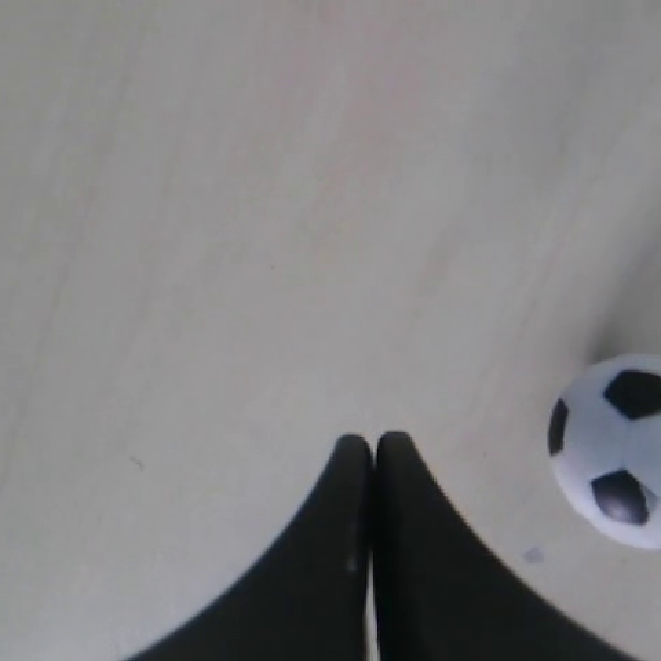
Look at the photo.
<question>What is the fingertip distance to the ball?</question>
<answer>48 mm.</answer>
